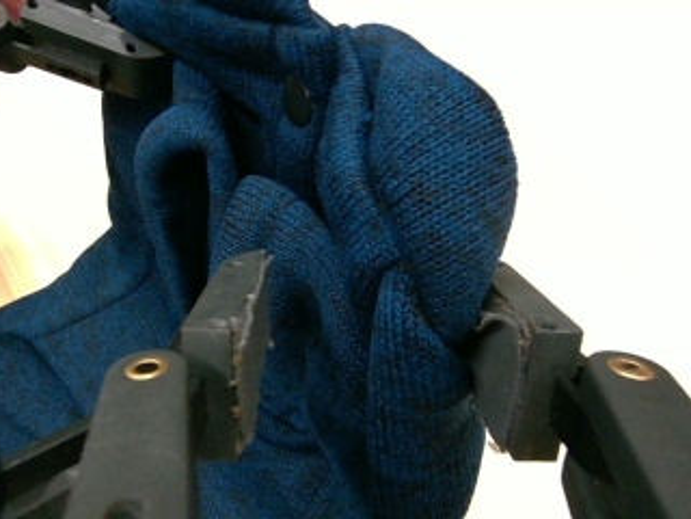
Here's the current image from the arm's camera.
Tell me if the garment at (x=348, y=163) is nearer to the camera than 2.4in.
no

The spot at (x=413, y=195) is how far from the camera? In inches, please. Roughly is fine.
3in

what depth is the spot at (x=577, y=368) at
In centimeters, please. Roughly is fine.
7cm

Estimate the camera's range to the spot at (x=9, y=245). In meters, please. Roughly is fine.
0.26m

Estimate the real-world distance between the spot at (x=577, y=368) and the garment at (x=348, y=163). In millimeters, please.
59mm

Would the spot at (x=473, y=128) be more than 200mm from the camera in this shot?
no

